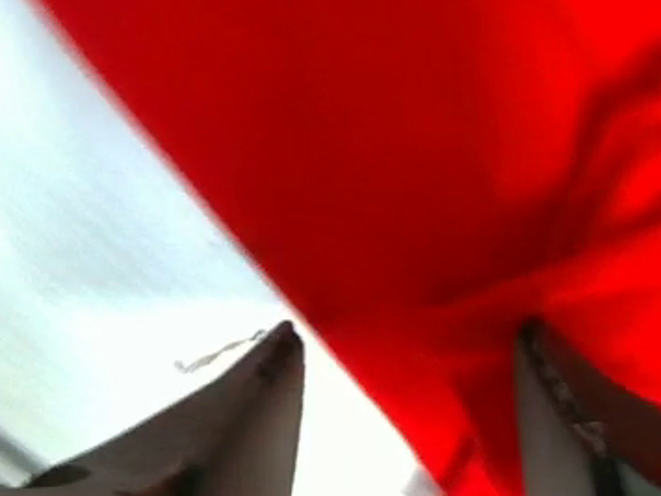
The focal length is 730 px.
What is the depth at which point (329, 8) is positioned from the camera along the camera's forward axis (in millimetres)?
119

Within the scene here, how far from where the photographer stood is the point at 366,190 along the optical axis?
137mm

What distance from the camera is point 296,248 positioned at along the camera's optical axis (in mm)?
147

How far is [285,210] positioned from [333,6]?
4.1 cm

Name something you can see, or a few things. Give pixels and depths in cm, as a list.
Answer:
- red hem (478, 480): 17.0 cm

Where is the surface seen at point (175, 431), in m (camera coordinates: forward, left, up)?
(0.094, 0.019, -0.023)

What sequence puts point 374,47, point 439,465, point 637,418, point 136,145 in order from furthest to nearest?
point 439,465
point 136,145
point 374,47
point 637,418

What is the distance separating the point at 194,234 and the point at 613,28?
0.294ft

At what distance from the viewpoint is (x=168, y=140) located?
139 mm

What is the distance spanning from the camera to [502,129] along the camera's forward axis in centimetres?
12.6

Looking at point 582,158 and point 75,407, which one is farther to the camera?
point 75,407

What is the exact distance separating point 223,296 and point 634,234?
0.280 ft

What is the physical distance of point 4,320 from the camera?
0.553 feet

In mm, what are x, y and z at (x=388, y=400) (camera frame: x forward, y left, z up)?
(163, -13, -34)

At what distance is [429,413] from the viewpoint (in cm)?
16.2

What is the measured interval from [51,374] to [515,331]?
10.7 centimetres

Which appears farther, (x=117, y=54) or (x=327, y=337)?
(x=327, y=337)

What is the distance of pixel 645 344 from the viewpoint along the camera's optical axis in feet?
0.464
